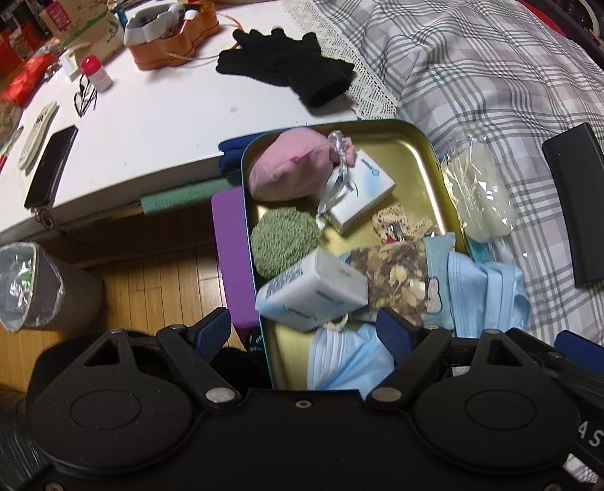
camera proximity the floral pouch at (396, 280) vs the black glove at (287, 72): The floral pouch
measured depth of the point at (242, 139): 31.8 centimeters
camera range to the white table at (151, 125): 33.8 centimeters
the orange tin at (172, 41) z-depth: 33.0 centimeters
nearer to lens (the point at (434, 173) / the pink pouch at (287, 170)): The pink pouch at (287, 170)
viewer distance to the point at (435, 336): 8.9 centimeters
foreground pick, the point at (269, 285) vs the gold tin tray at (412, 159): The point at (269, 285)
